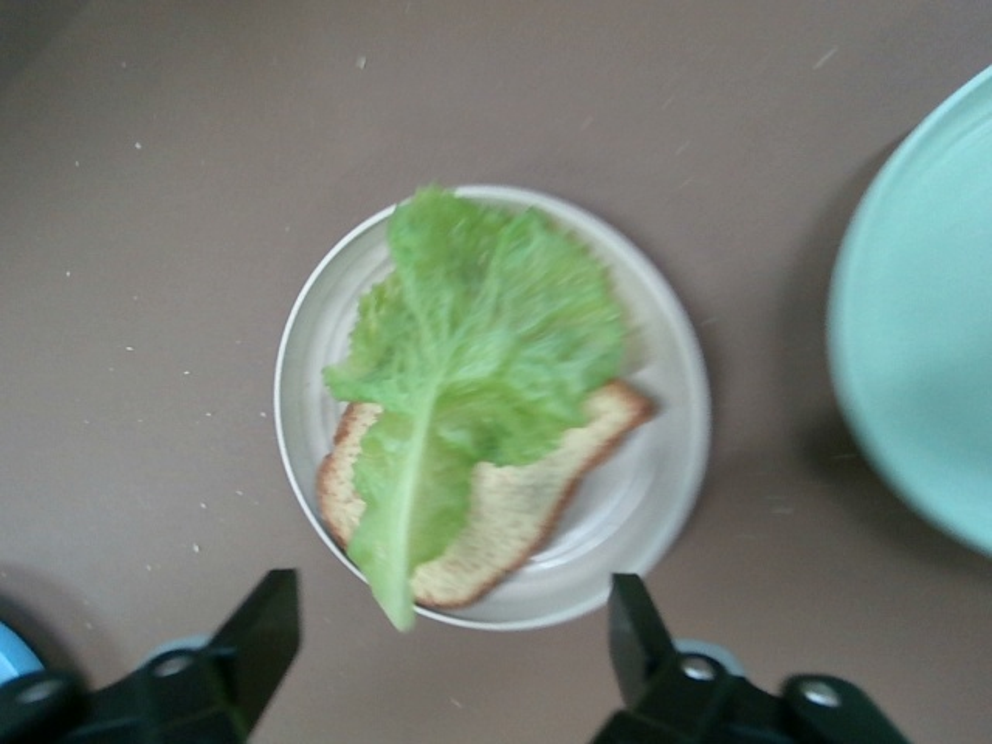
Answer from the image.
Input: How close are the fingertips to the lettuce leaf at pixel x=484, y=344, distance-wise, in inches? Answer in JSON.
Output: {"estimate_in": 4.2}
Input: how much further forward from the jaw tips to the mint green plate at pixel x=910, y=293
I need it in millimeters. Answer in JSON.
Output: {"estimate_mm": 73}
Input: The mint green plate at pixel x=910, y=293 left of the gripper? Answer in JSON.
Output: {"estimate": false}
